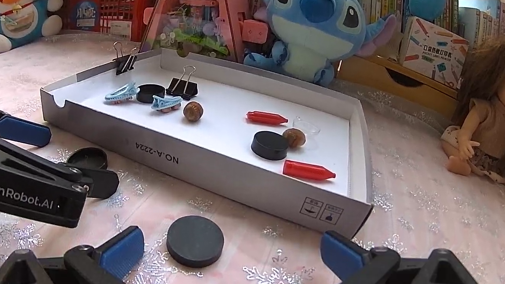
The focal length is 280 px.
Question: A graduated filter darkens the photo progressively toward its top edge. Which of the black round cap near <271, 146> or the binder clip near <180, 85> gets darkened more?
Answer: the binder clip

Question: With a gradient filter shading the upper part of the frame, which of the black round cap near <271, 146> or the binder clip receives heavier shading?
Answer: the binder clip

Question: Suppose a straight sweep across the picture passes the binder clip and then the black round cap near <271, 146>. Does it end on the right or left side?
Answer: right

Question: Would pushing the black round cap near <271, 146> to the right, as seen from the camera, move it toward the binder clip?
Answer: no

